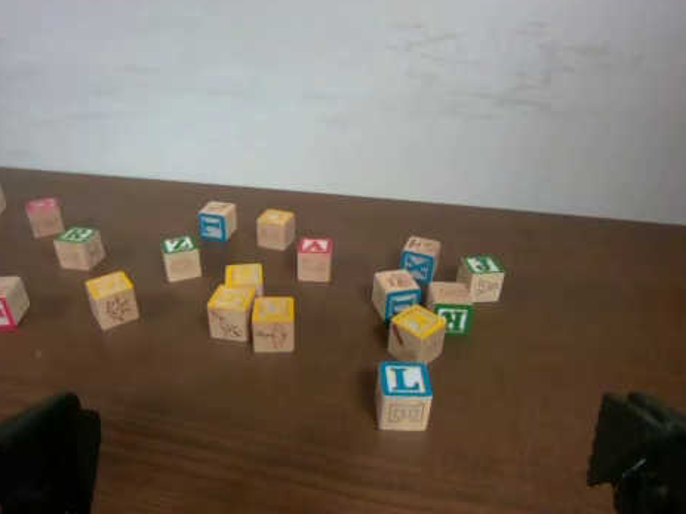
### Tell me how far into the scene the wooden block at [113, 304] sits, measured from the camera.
38.0 centimetres

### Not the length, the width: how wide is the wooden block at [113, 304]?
3.2 centimetres

